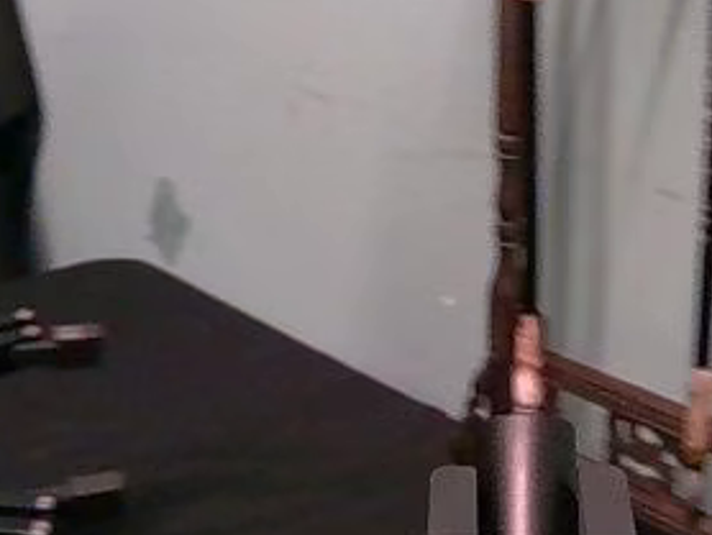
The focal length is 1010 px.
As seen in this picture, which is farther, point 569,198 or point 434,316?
point 434,316

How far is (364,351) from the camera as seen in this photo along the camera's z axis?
681mm

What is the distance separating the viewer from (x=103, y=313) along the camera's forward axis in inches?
31.19

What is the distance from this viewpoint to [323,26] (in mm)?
622

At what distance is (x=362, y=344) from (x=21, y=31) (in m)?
0.503

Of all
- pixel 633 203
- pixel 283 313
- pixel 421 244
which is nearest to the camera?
pixel 633 203

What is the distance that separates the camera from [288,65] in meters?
0.663

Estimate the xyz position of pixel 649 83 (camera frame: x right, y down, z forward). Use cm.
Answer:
(13.2, -8.3, 43.9)

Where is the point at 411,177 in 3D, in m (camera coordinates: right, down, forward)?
(0.033, -0.054, 0.598)

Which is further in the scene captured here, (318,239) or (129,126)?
(129,126)

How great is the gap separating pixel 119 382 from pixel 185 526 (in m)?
0.175

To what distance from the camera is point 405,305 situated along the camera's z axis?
0.633 m

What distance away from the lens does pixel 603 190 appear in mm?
476

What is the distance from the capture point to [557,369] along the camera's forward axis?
1.475 feet

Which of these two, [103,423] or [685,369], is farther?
[103,423]

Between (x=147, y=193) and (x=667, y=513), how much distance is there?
0.568m

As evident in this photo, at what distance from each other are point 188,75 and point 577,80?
1.241 feet

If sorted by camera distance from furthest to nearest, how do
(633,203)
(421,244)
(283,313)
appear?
(283,313) → (421,244) → (633,203)

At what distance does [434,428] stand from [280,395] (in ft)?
0.355

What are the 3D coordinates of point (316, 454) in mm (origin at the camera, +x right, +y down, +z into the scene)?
(-21, 106, 594)

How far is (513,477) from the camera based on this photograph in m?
0.150

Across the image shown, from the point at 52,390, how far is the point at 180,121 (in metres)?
0.226

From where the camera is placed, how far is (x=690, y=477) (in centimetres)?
39.0
